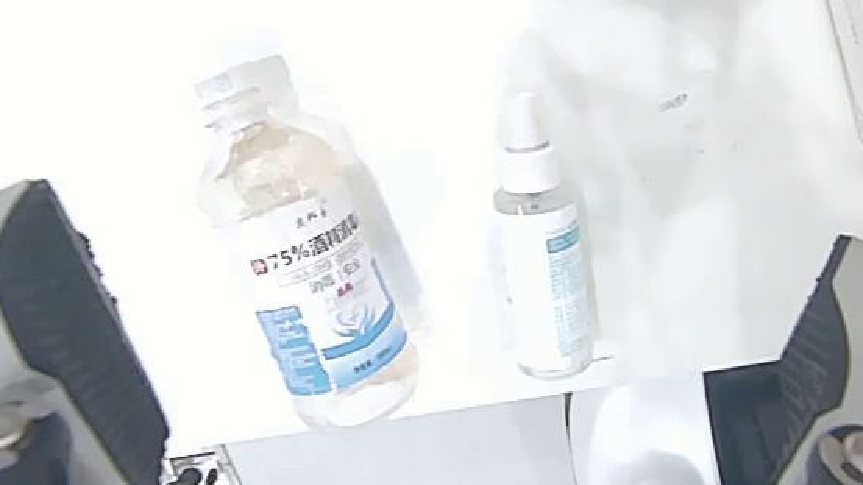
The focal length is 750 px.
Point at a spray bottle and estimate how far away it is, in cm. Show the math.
Position in the image: (542, 276)
Edge pixels: (522, 93), (558, 376)
Apparent span = √((558 − 522)² + (376 − 93)²) = 285 px
Physical span ≈ 13.7 cm
Depth = focal length × physical span ÷ apparent span = 750 × 13.7 ÷ 285 = 36.1 cm
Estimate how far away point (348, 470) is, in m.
1.197
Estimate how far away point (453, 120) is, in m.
0.367
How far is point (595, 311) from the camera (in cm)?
39.4
